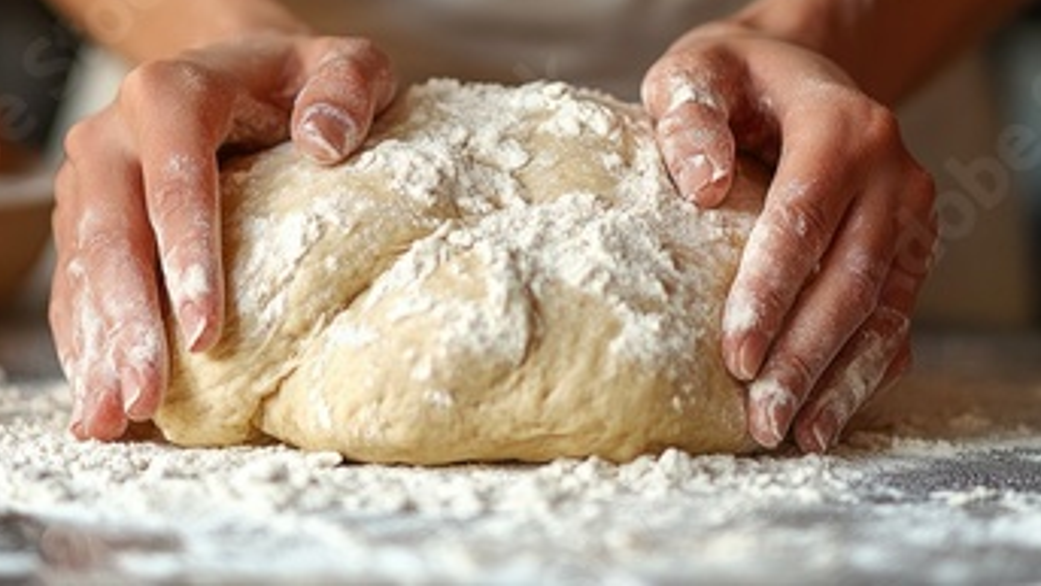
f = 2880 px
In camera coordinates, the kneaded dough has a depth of 1158 mm.
